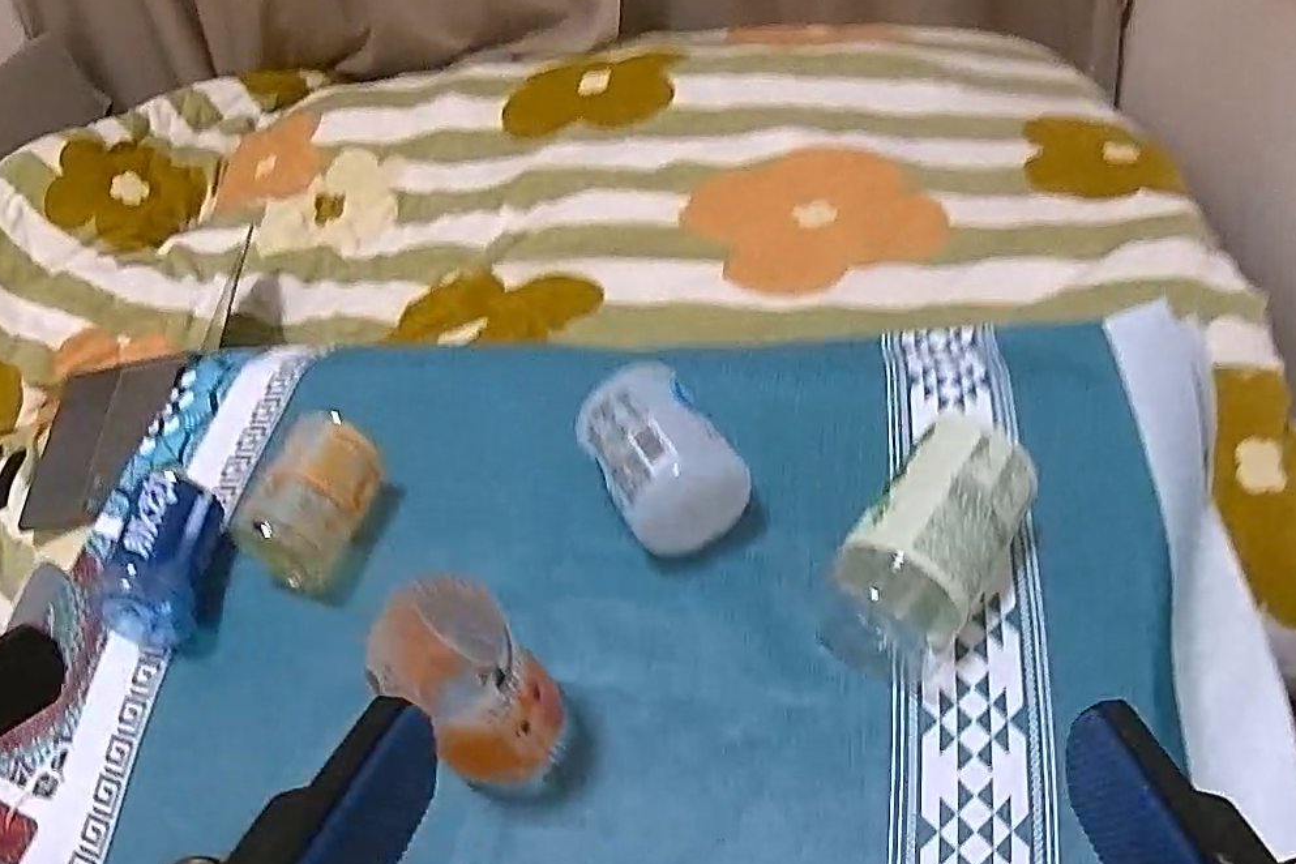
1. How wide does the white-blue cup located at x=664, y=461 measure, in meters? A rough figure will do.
0.06 m
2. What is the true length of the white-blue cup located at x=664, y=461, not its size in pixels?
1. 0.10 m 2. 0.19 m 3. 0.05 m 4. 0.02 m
1. 0.10 m
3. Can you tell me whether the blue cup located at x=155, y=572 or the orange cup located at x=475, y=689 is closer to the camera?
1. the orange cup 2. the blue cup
1. the orange cup
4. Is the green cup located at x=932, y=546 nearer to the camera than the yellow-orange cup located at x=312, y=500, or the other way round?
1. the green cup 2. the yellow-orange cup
1. the green cup
